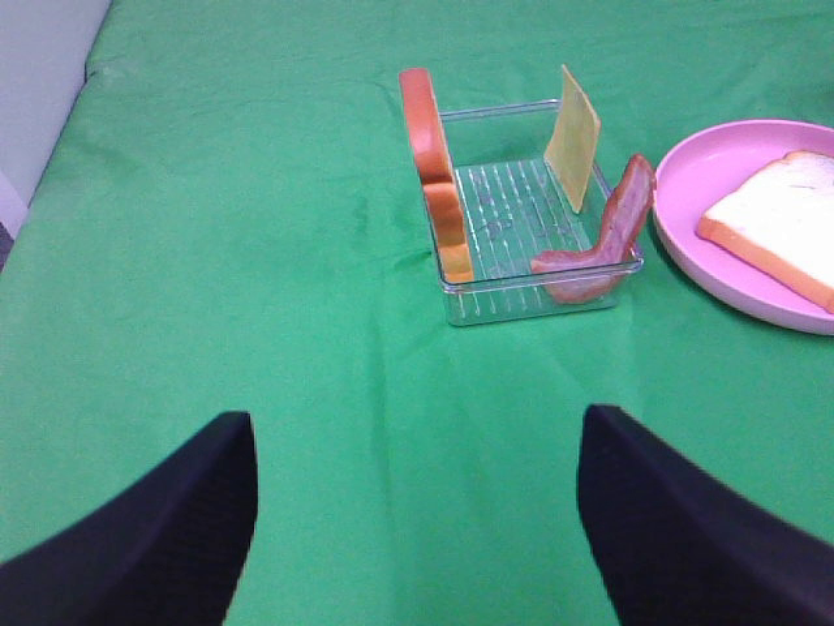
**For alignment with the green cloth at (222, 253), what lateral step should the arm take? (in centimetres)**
Left 14 cm.

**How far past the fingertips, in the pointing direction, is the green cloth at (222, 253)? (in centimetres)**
38 cm.

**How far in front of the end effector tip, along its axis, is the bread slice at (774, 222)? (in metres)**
0.34 m.

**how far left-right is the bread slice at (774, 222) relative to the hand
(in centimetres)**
Right 26 cm.

